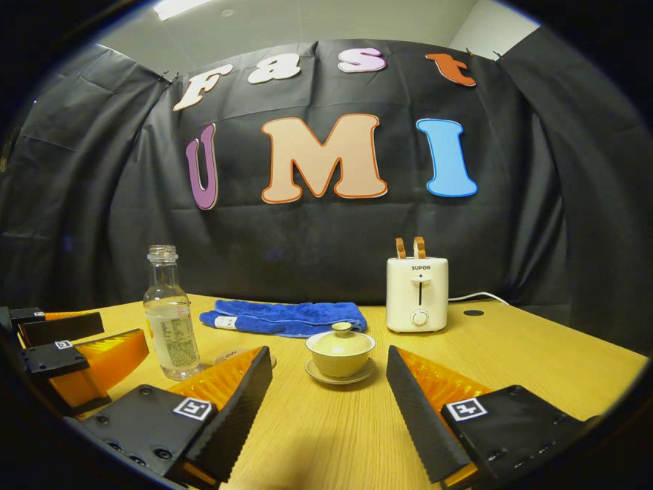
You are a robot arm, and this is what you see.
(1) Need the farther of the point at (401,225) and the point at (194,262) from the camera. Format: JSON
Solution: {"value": "point at (194,262)"}
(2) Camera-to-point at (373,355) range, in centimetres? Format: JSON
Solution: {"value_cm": 34.6}
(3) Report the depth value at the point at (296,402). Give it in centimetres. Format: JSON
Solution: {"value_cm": 22.0}
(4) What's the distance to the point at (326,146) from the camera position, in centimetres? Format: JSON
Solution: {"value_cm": 65.8}
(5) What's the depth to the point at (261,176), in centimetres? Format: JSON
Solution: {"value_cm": 69.1}
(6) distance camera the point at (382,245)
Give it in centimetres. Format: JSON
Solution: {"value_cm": 66.6}
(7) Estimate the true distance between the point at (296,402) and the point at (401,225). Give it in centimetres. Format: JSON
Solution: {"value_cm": 57.7}
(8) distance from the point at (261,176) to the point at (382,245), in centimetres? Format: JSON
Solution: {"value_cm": 44.5}
